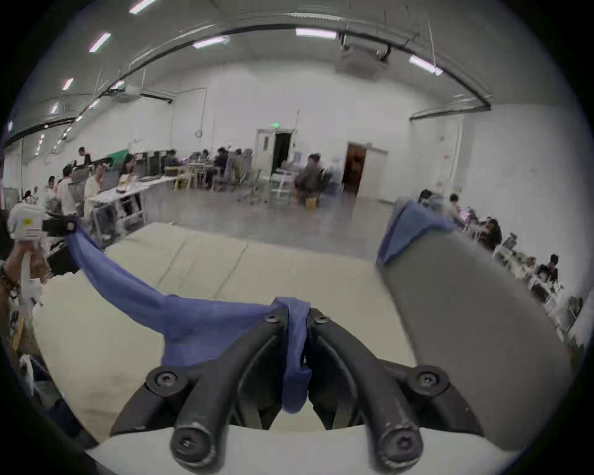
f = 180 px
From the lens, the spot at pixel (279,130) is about 5.87 meters away.
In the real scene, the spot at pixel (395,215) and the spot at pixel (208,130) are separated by 7.90 meters, point to point.
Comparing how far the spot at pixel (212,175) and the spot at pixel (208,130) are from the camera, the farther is the spot at pixel (208,130).
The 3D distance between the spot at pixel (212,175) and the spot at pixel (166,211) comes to 1.89 meters.
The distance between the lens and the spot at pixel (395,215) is 0.98 meters.
